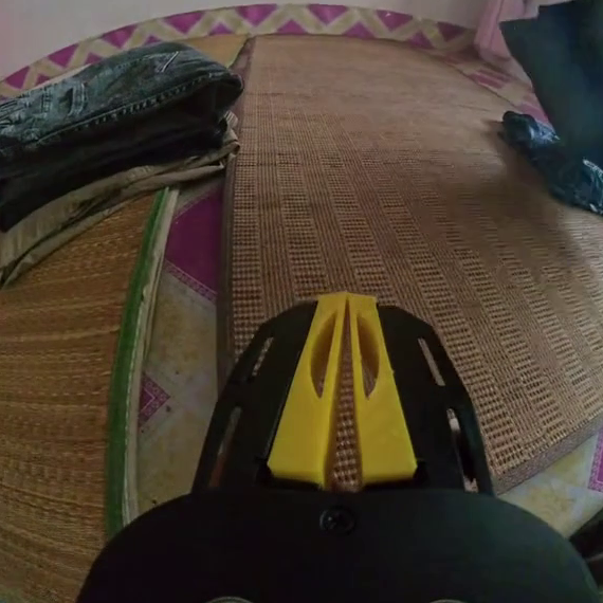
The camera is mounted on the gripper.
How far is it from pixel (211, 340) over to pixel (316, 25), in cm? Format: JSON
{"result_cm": 199.0}
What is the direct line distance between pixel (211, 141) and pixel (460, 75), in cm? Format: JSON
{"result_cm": 128.8}
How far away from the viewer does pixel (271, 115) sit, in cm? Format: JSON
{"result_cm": 56.7}
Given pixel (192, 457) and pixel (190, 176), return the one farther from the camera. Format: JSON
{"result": "pixel (190, 176)"}
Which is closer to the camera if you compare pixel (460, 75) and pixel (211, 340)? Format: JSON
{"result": "pixel (211, 340)"}
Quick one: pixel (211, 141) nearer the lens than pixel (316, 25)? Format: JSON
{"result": true}
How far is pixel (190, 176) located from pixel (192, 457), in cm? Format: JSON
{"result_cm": 36.7}
